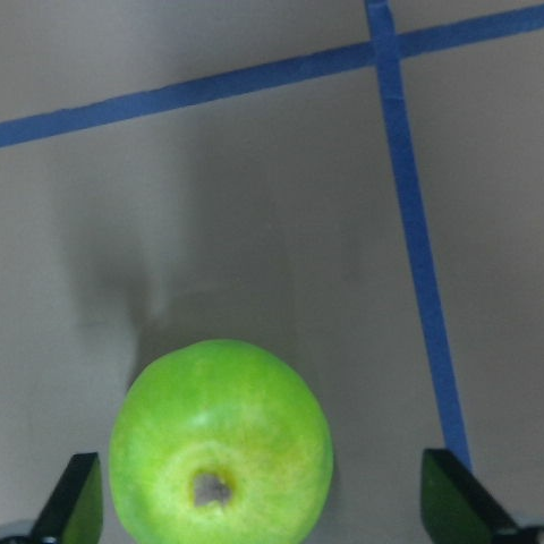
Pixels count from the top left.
<question>Which way should you move, and how far in each direction, so you point directly at the apple? Reply in plain English.</question>
<answer>The end effector points straight at the apple after shifting 0.5 inches to the left and 0.1 inches up.</answer>
<question>Looking at this photo, what's the depth of the apple? Reply in plain English.</question>
<answer>Looking through the camera, the apple is about 6.4 inches away.</answer>
